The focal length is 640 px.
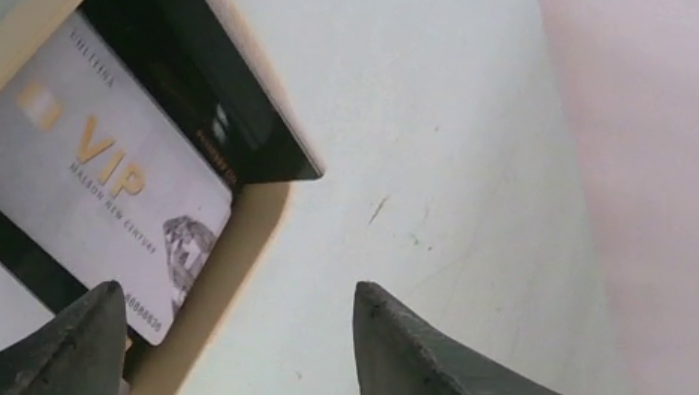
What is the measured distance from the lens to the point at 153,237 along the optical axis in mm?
181

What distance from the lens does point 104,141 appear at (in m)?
0.165

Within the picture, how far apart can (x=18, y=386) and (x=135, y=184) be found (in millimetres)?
102

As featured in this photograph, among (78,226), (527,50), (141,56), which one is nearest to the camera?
(78,226)

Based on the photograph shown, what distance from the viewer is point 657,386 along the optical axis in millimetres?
876

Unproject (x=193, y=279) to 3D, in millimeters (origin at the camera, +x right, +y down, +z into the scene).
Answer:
(-49, 25, 194)

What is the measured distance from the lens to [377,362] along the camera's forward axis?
0.120m

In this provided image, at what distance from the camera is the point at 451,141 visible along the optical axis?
0.422 metres

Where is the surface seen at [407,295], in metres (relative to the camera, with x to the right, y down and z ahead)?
(0.032, 0.058, 0.390)

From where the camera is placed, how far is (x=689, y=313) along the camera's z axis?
74.9 centimetres

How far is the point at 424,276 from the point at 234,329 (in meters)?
0.169

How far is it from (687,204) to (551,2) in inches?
9.41

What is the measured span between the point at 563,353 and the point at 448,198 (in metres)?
0.322

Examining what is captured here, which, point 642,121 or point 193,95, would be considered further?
point 642,121

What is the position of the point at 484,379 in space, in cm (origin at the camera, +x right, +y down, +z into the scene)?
(1.8, 2.5, 9.2)

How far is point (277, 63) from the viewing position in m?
0.275

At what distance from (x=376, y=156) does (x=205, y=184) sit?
16.1 centimetres

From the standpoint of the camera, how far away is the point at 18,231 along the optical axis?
149 millimetres

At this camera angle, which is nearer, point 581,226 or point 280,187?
point 280,187

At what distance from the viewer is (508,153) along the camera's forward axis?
50.3 centimetres

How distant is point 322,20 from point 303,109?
0.143 ft

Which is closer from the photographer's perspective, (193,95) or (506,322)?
(193,95)

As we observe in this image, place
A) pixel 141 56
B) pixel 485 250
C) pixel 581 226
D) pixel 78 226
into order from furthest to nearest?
1. pixel 581 226
2. pixel 485 250
3. pixel 141 56
4. pixel 78 226
